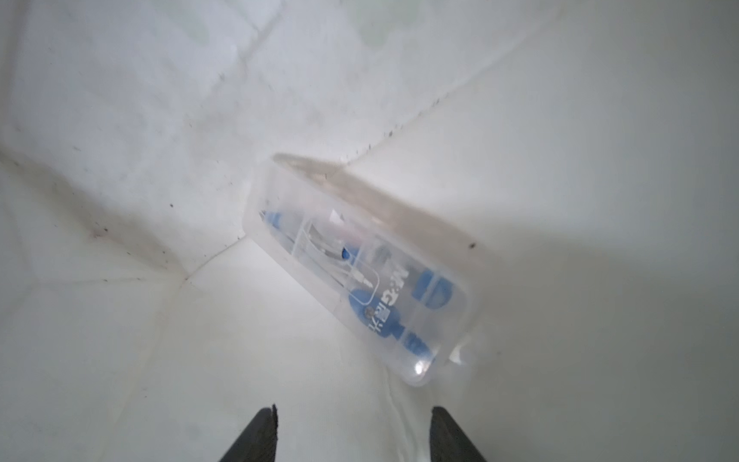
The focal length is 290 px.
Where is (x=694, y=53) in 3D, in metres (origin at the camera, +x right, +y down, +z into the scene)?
(0.124, -0.063, 0.124)

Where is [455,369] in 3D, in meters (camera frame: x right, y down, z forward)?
(0.042, 0.065, 0.143)

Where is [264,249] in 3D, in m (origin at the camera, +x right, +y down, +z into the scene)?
(-0.071, 0.012, 0.188)

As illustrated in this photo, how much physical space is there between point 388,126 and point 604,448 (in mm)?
160

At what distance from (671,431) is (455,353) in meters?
0.078

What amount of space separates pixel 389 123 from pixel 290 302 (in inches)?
4.66

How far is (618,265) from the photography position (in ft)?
0.408

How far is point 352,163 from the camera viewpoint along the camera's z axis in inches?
6.30

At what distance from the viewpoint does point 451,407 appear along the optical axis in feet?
0.464

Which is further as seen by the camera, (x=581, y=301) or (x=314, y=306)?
(x=314, y=306)

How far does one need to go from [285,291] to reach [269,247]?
0.095 ft

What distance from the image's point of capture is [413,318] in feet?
0.504

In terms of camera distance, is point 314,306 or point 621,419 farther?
point 314,306

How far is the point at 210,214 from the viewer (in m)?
0.201

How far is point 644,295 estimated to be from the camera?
12.0 cm

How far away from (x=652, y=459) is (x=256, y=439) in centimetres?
14.6

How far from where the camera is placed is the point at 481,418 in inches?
5.33

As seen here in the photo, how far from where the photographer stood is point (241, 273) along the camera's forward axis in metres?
0.199

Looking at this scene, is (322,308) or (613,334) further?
(322,308)

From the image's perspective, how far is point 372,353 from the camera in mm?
162

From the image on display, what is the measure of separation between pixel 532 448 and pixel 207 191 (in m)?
0.225
